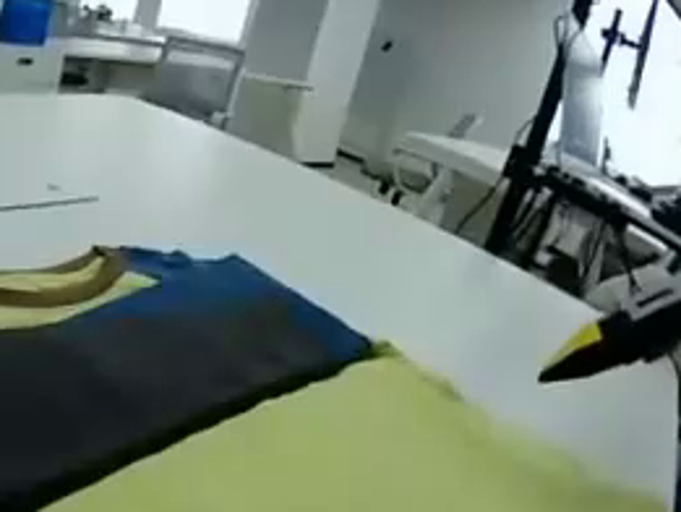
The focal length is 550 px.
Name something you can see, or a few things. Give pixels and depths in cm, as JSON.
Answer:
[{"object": "white pillar", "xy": [311, 16], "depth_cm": 408.8}, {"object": "brown collar", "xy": [37, 280], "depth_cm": 33.0}, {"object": "dark grey panel", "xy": [24, 387], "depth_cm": 23.2}]

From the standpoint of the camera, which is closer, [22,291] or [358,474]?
[358,474]

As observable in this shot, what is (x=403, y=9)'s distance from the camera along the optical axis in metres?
4.766

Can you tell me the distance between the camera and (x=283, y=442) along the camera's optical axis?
0.881 ft

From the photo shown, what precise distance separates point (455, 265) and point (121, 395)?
47.8 centimetres

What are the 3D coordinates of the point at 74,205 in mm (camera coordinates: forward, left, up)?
(483, 252, 54)

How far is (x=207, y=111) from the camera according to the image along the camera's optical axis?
2.618 m

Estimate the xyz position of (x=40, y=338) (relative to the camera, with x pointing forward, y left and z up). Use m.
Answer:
(0.274, 0.168, -0.043)

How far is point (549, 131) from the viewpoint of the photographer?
36.68 inches

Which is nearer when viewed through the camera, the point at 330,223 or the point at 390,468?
the point at 390,468

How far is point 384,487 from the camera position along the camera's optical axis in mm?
260

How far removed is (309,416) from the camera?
11.69 inches

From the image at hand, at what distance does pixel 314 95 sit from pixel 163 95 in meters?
1.915

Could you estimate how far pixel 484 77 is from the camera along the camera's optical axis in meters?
4.533

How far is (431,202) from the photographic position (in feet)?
8.412

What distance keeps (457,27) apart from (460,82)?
515mm

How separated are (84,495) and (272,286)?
0.247 m

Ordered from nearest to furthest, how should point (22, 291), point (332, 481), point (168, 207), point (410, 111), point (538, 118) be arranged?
point (332, 481)
point (22, 291)
point (168, 207)
point (538, 118)
point (410, 111)
